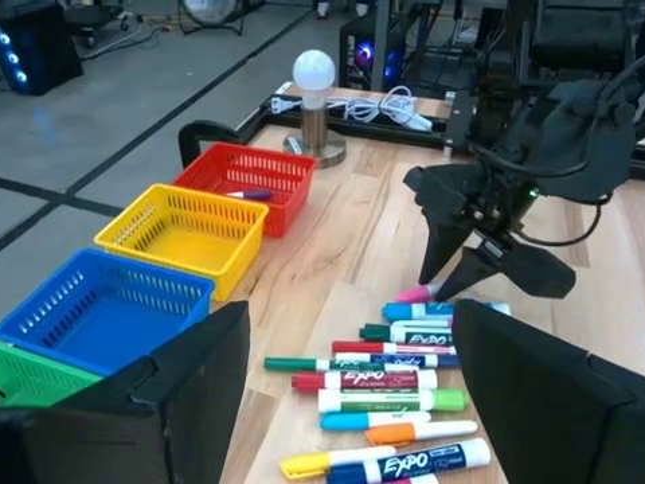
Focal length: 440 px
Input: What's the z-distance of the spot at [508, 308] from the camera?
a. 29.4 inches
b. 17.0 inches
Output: b
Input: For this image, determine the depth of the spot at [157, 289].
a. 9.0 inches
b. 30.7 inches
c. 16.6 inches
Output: c
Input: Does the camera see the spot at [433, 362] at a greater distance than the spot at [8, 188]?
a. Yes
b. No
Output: b
